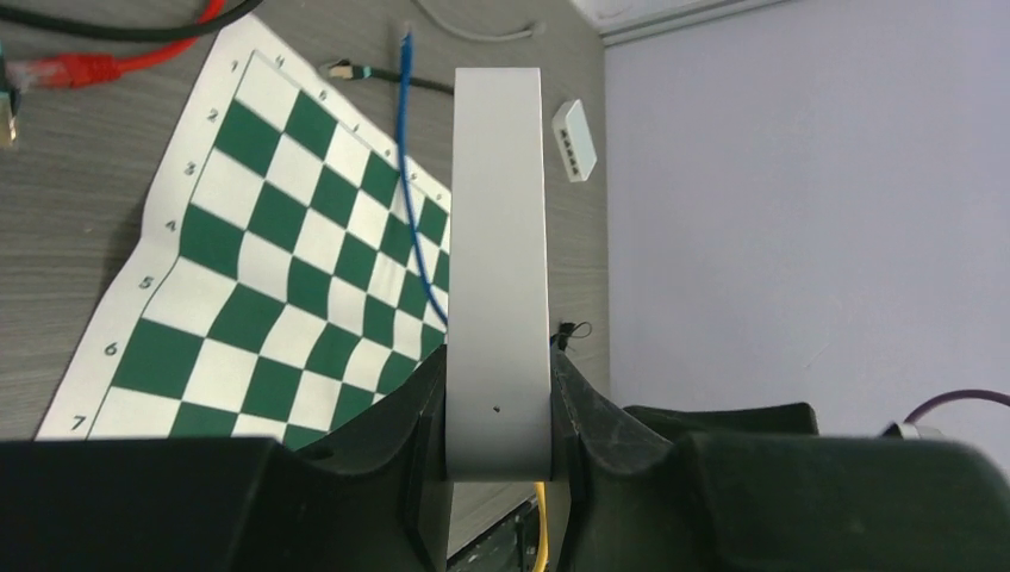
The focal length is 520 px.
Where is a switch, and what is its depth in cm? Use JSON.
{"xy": [575, 141], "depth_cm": 75.0}
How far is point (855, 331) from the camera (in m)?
0.766
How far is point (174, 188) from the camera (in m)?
0.285
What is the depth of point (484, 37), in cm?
56.6
